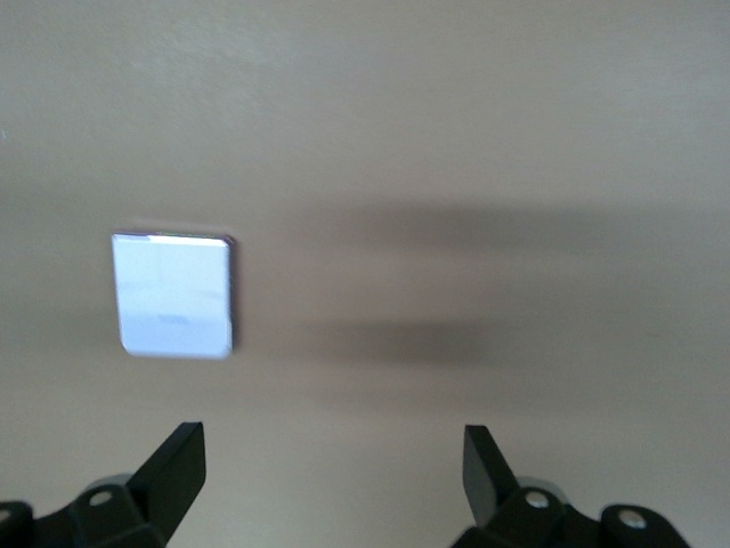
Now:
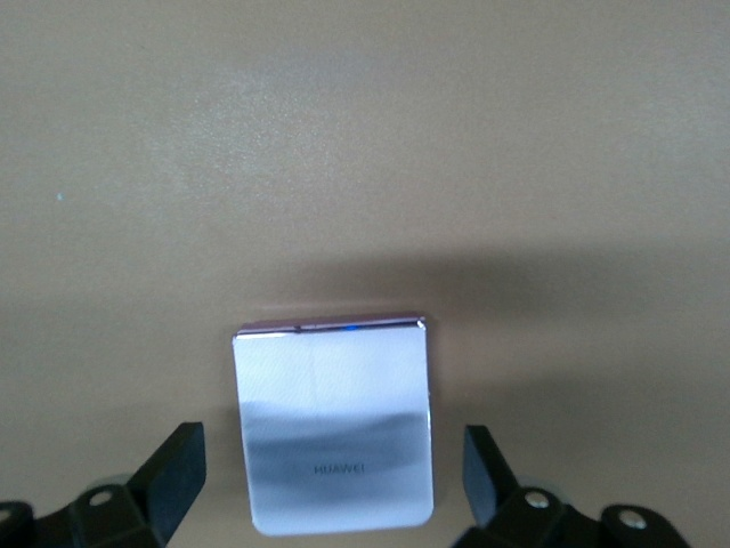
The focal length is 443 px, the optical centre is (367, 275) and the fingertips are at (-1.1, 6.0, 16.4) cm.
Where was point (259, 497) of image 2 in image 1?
[129, 335]
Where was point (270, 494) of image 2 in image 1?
[138, 333]
